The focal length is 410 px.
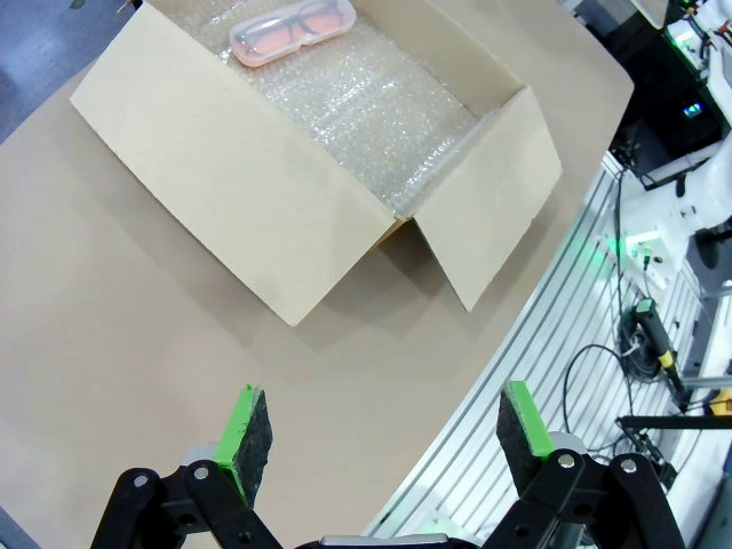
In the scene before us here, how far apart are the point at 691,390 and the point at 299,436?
0.91m

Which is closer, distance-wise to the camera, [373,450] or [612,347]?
[373,450]

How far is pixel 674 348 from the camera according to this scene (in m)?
0.72

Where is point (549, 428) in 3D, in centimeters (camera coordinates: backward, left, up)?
(-63.4, -31.6, -25.3)

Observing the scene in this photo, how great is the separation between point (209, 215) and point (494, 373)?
1.586 ft

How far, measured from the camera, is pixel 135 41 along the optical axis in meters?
0.31

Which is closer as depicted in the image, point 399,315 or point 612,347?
point 399,315

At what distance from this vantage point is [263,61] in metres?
0.42

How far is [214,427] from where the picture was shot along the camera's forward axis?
1.182 ft

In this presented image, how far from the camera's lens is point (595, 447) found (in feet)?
2.16

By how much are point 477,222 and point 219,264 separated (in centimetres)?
25.4

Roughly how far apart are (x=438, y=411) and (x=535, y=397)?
298mm

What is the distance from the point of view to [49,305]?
1.077 ft

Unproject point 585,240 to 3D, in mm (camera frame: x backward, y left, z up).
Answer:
(-732, -430, 78)

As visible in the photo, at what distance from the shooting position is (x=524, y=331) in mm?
650

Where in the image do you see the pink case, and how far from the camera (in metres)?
[292,25], 0.429 metres

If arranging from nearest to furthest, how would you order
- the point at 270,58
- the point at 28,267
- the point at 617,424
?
the point at 28,267
the point at 270,58
the point at 617,424

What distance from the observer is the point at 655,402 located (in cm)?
73.1
